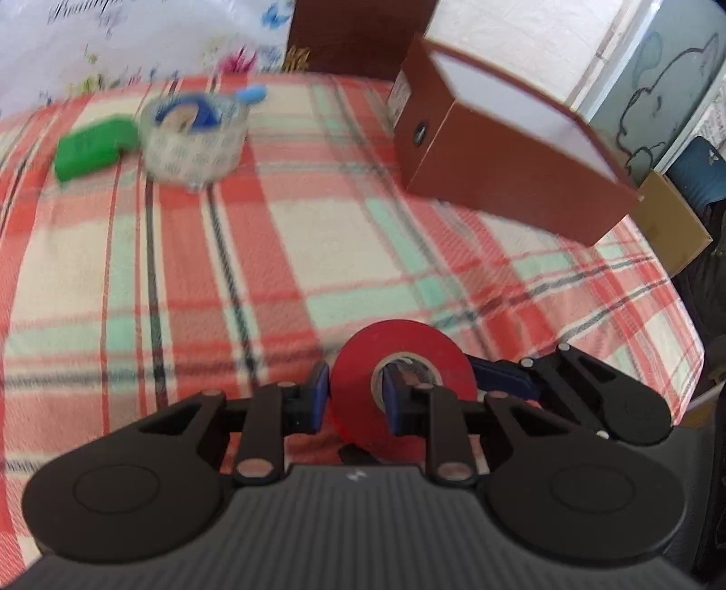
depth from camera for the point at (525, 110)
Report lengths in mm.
I'd estimate 377 mm.

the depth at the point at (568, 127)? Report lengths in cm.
38.8 cm, roughly.

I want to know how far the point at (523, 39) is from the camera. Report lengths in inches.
About 17.7 in from the camera.

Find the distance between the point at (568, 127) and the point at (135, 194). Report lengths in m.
Best guess: 0.548 m.

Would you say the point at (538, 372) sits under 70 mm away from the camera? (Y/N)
N.

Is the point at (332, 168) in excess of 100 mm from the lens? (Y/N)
Y.

